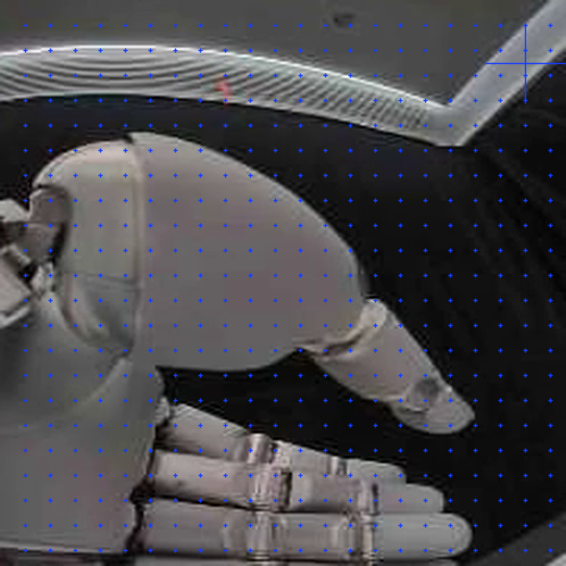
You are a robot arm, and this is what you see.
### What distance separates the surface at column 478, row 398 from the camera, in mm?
719 mm.

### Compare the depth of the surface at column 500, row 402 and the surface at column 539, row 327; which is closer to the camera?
The surface at column 500, row 402.

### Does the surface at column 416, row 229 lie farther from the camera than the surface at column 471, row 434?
Yes.

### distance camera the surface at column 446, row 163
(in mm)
1378 mm.

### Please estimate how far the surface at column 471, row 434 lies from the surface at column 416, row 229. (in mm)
682 mm.

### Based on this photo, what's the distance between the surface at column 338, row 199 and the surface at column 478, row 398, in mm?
721 mm.

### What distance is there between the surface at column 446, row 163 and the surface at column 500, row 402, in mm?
1111 mm.

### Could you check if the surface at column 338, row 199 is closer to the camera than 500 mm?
No.

